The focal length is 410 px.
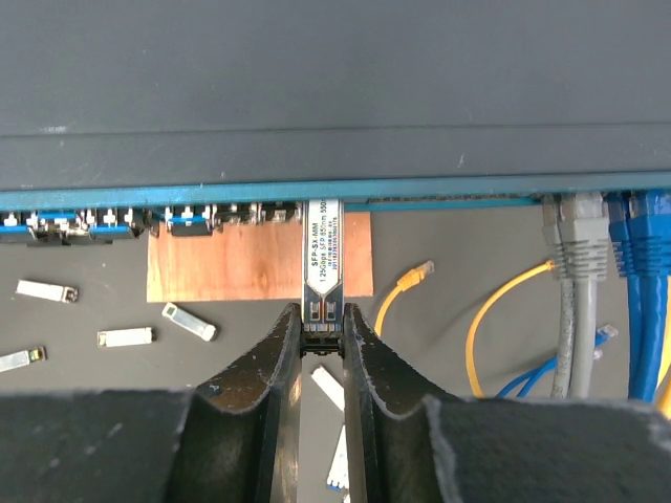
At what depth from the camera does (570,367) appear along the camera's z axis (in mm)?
156

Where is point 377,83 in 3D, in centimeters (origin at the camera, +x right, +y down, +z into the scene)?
(1.3, -5.3, 12.6)

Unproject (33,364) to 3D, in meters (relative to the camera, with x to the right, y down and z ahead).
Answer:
(-0.295, 0.107, 0.396)

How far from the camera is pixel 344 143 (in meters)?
0.12

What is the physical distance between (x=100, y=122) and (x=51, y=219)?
3.4 cm

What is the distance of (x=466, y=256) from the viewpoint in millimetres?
426

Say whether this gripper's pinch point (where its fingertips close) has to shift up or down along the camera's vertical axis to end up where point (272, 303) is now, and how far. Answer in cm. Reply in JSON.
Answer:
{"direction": "down", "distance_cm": 2.8}

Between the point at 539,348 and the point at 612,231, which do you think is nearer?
the point at 612,231

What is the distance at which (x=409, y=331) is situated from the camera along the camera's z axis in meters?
0.41

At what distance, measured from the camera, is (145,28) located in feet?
0.40

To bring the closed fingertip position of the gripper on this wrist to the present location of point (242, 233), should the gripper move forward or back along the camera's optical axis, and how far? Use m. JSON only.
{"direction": "forward", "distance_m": 0.261}

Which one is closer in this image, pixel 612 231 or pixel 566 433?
pixel 566 433

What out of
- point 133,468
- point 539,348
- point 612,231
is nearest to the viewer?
point 133,468

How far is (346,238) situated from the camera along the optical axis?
1.361ft

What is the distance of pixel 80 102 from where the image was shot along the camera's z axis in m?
0.12

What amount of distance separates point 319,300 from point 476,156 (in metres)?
0.07

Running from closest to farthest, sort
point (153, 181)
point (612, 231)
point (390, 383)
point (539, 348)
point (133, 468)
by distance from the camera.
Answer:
1. point (133, 468)
2. point (390, 383)
3. point (153, 181)
4. point (612, 231)
5. point (539, 348)

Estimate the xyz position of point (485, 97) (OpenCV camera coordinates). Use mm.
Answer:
(48, -50, 129)

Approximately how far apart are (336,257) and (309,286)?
1.2cm

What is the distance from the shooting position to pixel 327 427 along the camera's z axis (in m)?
0.40

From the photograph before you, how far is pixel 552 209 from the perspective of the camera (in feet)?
0.50

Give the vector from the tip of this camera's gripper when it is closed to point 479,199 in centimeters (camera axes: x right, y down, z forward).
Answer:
(5.9, -4.1, 0.7)

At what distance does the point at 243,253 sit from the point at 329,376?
14.8cm

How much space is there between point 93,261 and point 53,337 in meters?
0.08

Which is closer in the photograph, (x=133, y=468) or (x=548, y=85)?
(x=133, y=468)

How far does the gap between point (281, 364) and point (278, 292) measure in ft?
1.04

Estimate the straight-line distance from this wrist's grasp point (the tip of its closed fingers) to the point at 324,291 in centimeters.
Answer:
2.4
